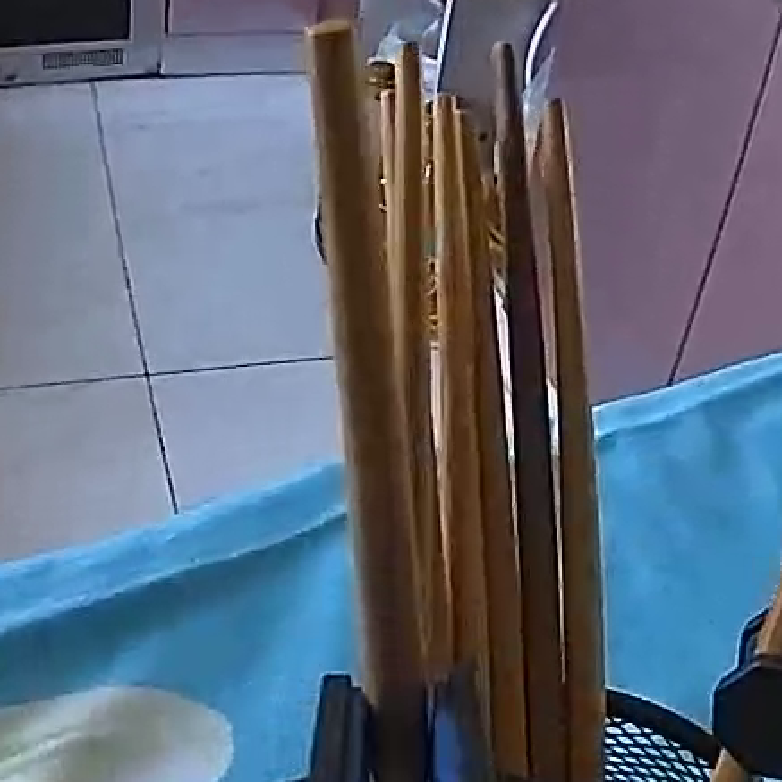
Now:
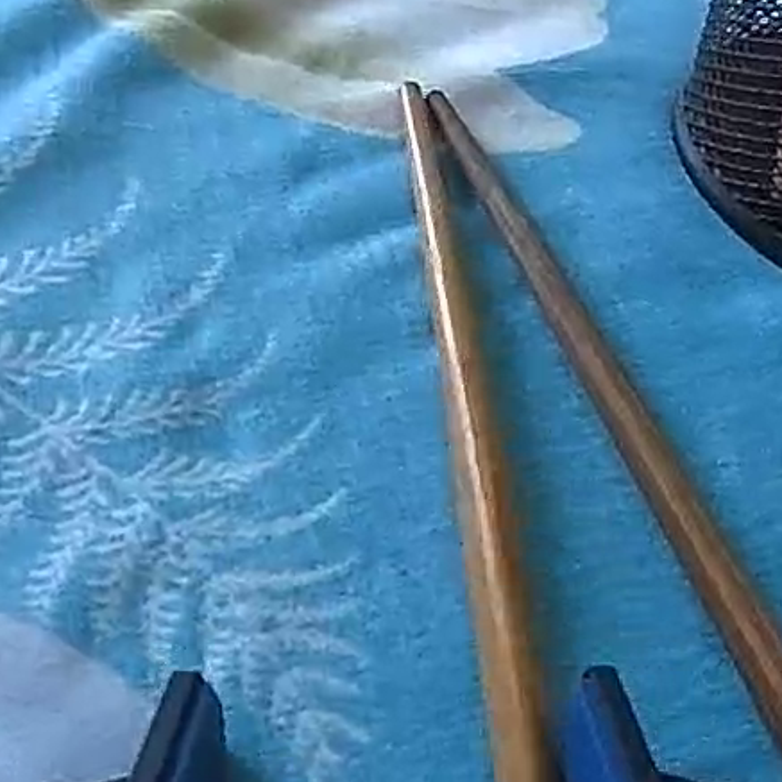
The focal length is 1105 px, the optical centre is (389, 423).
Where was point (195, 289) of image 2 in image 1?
out of view
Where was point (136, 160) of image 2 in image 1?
out of view
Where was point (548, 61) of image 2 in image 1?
out of view
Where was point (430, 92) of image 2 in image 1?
out of view
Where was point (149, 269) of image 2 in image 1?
out of view
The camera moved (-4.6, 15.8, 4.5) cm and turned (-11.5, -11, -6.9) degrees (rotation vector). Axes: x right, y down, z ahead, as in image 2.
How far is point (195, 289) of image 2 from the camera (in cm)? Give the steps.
Same point in image 1: out of view, so can't triangulate
Estimated depth ≈ 17.1 cm
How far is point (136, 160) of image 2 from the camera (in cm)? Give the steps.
Same point in image 1: out of view, so can't triangulate
Estimated depth ≈ 18.9 cm
